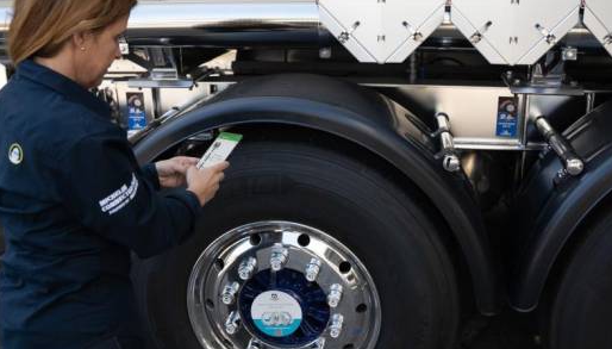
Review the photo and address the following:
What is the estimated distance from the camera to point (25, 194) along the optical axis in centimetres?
150

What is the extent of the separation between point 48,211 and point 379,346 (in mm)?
1242

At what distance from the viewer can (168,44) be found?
246cm

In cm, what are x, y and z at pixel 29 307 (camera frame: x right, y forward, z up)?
(-63, 160, -30)

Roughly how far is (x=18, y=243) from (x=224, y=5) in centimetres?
113

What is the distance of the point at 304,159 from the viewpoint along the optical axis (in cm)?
219

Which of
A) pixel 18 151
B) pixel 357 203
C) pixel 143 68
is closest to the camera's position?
pixel 18 151

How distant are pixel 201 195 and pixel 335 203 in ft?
1.74

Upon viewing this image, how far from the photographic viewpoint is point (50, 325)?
5.24ft

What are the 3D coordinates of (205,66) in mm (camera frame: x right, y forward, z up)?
(-407, 2850, 439)

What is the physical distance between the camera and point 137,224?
153 cm

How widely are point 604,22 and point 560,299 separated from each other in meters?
0.86

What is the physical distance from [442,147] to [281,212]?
0.55m

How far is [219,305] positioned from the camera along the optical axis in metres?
2.39

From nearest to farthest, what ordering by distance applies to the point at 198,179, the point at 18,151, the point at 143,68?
the point at 18,151, the point at 198,179, the point at 143,68

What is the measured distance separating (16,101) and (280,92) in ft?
2.98

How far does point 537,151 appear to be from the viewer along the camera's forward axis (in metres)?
2.48

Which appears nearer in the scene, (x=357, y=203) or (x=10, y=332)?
(x=10, y=332)

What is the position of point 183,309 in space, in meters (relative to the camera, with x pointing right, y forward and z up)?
(-0.41, 2.40, -0.46)

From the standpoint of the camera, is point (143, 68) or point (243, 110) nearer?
point (243, 110)

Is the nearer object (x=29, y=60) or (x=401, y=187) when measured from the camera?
(x=29, y=60)

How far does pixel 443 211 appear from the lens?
7.04 feet

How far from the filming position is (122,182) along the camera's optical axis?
4.90ft
